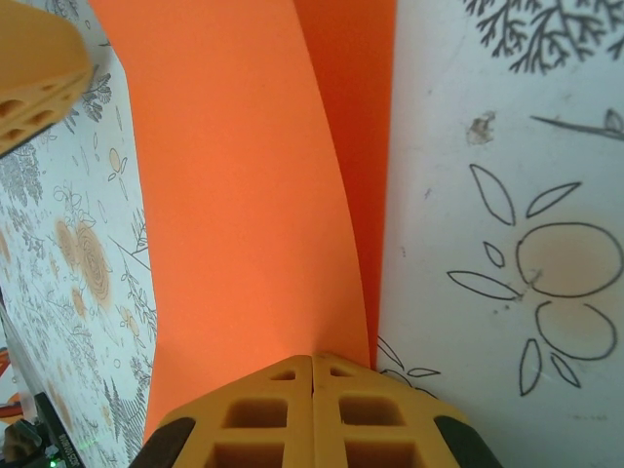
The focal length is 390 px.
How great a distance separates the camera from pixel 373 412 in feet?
0.240

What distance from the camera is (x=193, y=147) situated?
10.5 centimetres

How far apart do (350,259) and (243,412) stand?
3.6cm

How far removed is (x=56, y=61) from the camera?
0.118m

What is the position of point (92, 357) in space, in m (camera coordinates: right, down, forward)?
(-0.143, 0.080, 0.247)

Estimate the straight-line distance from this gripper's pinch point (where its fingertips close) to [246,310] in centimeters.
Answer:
2.7

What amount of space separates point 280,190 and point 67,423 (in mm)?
421

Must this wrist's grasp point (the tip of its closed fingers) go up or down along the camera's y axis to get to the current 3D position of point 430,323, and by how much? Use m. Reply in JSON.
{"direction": "up", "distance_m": 0.018}

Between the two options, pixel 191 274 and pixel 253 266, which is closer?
pixel 253 266

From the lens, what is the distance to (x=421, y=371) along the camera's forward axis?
0.074m

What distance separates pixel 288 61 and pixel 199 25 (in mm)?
31

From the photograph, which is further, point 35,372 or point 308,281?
point 35,372

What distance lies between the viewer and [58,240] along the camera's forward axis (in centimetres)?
23.8

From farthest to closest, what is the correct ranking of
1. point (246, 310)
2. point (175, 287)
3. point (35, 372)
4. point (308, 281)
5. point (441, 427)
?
point (35, 372), point (175, 287), point (246, 310), point (308, 281), point (441, 427)

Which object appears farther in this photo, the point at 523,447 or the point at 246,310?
the point at 246,310

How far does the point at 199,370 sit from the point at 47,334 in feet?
0.930

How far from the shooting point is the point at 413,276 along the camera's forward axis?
0.070 metres

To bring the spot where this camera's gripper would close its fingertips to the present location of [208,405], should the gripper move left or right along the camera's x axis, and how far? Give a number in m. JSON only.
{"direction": "left", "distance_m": 0.019}

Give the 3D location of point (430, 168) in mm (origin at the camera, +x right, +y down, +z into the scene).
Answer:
(19, -11, 63)

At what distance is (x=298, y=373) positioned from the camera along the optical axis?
80mm

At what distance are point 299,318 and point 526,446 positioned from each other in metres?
0.051

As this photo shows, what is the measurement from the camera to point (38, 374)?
1.431ft

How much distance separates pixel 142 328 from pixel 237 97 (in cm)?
12.6

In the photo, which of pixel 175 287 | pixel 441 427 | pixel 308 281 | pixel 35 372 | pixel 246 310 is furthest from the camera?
pixel 35 372

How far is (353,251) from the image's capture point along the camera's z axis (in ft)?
0.250

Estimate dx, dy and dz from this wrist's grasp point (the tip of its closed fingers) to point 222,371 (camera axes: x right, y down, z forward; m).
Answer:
(-0.030, 0.012, 0.033)

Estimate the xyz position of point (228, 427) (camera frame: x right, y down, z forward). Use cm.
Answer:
(-1.4, 3.2, 6.3)
